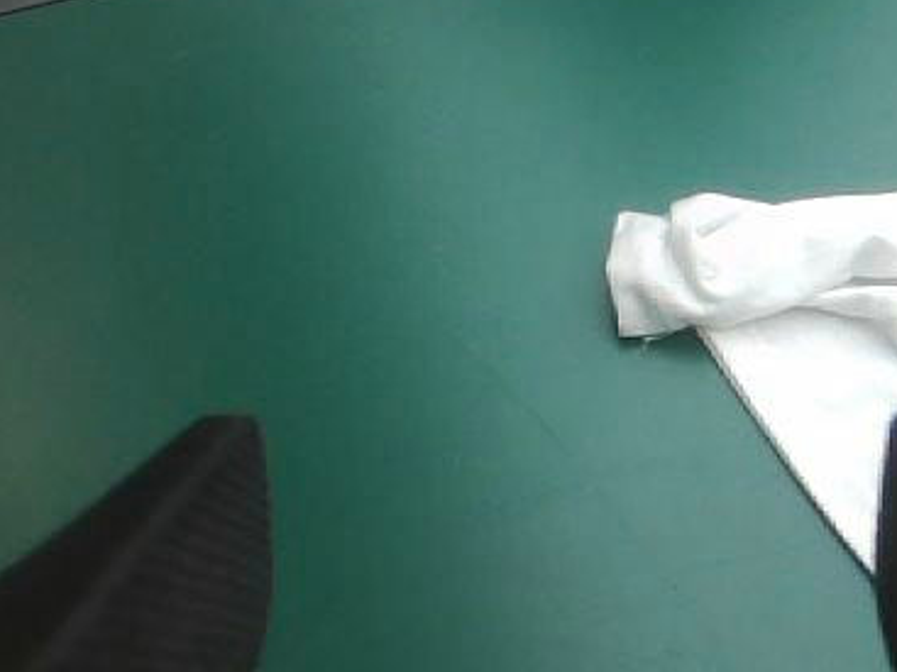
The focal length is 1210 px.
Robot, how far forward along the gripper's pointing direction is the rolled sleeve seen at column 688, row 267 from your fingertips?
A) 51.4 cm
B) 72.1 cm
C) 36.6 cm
C)
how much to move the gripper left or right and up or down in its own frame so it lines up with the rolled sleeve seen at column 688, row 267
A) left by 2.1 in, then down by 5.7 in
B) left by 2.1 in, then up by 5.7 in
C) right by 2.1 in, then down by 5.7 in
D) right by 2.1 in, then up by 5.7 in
C)
